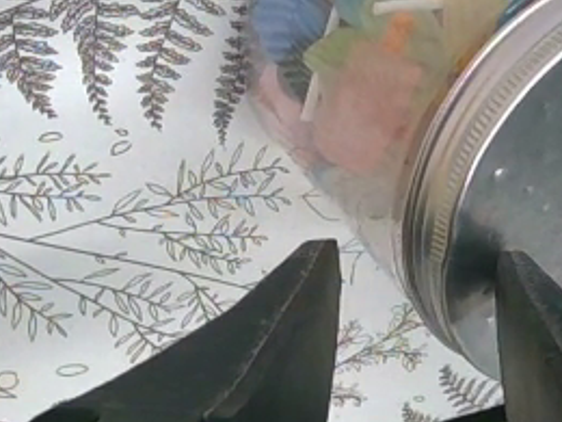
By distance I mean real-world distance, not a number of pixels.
Calculate the distance from the point at (405, 407) to the point at (89, 16). No need to be exact. Reply in plain English. roughly 183 mm
distance from camera to the point at (89, 16)? No need to be exact. Reply in plain English. 202 mm.
Of the two, the point at (232, 312) and the point at (431, 70), which is closest to the camera? Reply in plain English. the point at (232, 312)
